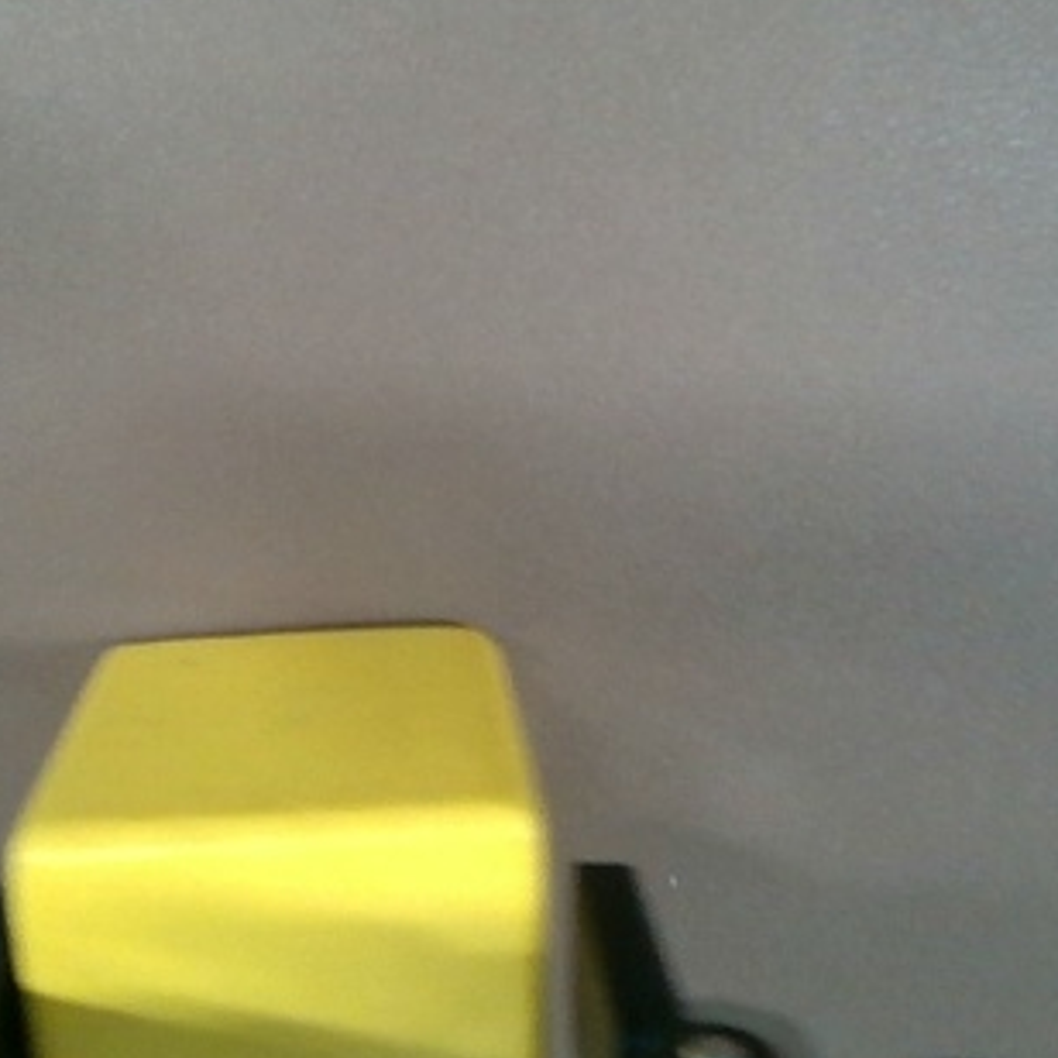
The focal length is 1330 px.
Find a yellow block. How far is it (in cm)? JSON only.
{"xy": [273, 863], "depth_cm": 12.0}
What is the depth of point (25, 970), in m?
0.121
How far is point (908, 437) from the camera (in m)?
0.165
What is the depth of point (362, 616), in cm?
16.8
